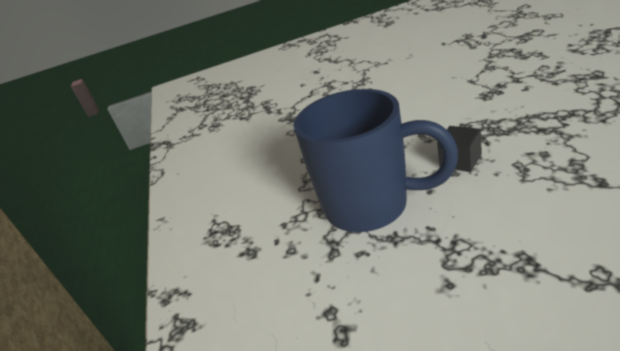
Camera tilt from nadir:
56°
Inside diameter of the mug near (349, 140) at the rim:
6.8 cm
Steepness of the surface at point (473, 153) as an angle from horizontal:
90°
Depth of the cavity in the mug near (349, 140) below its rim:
7.6 cm
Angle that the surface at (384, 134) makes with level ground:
90°
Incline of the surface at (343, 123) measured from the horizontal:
88°
